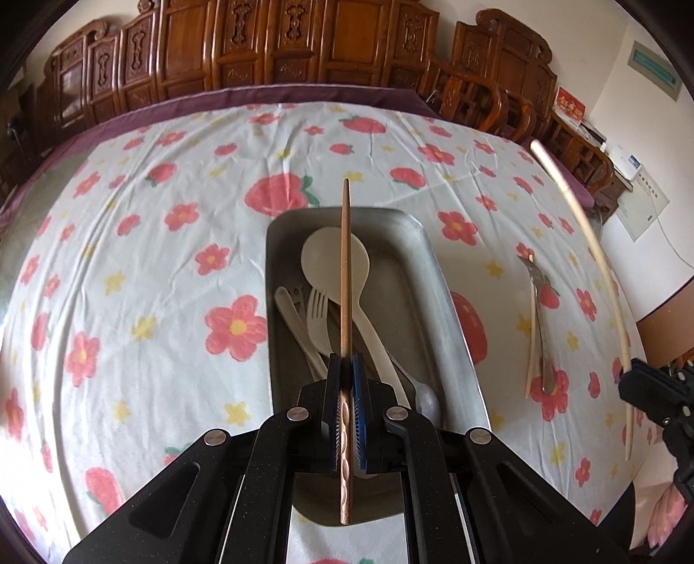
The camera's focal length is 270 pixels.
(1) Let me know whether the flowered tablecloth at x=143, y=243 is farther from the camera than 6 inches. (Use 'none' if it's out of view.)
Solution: Yes.
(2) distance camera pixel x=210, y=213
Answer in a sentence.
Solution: From the viewpoint of this photo, pixel x=210, y=213 is 10.0 inches away.
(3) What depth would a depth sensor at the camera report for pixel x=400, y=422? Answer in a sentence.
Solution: Seen from the camera, pixel x=400, y=422 lies at a depth of 2.9 inches.
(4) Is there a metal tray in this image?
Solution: Yes.
